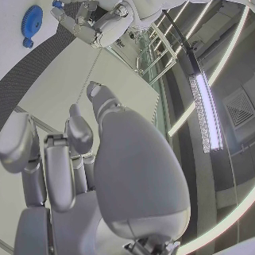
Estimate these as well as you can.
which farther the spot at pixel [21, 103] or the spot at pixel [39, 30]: The spot at pixel [21, 103]
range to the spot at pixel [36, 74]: 26.3 centimetres
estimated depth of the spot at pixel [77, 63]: 72.0 centimetres
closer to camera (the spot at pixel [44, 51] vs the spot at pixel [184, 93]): The spot at pixel [44, 51]
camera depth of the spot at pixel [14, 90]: 17.2 centimetres
